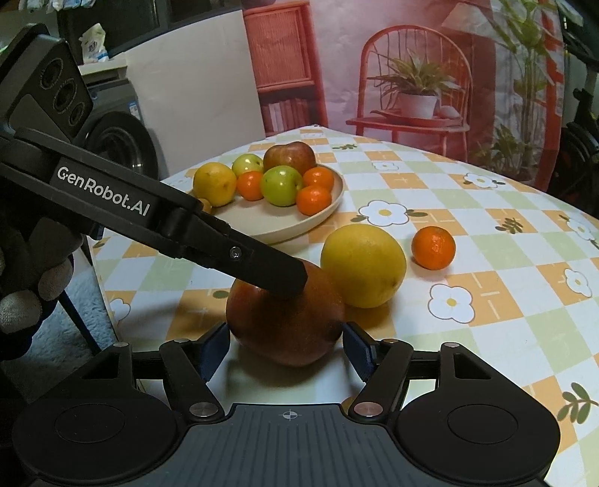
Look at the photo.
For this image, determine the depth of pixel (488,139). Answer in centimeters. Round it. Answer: 76
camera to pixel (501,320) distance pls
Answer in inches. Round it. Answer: 6
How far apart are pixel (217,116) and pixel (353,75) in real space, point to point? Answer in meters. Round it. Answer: 0.66
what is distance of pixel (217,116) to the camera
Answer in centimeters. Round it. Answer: 112
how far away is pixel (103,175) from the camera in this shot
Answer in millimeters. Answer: 68
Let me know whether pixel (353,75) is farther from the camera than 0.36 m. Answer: Yep
